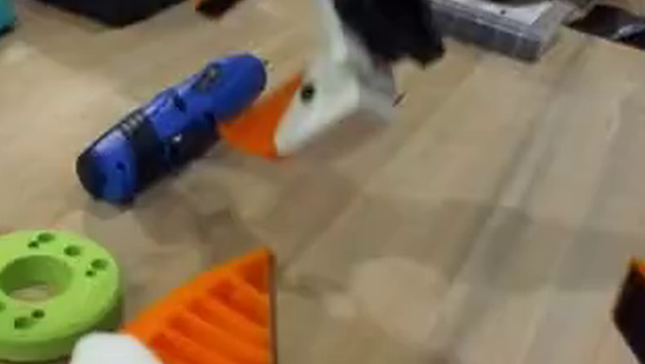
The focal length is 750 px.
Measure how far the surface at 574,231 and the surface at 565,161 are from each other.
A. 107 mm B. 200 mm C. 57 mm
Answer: A. 107 mm
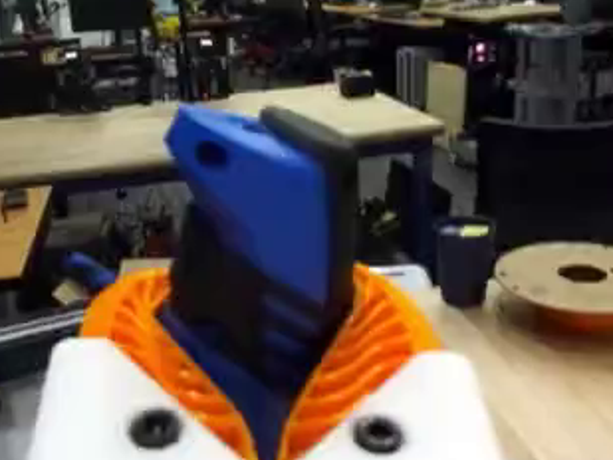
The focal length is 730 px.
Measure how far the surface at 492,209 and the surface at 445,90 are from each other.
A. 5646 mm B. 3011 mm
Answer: B. 3011 mm
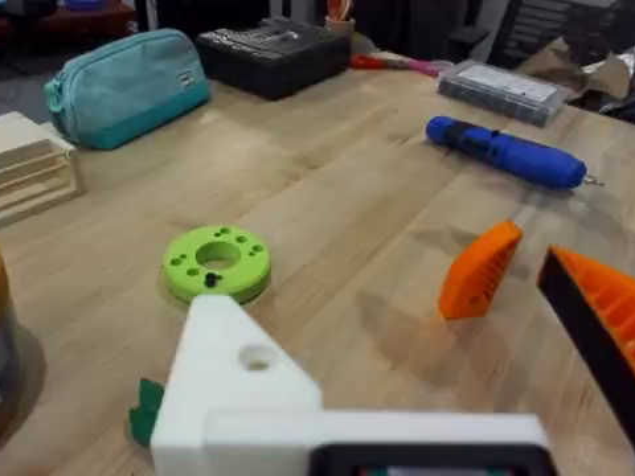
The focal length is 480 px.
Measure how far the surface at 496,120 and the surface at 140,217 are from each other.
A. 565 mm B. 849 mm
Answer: A. 565 mm
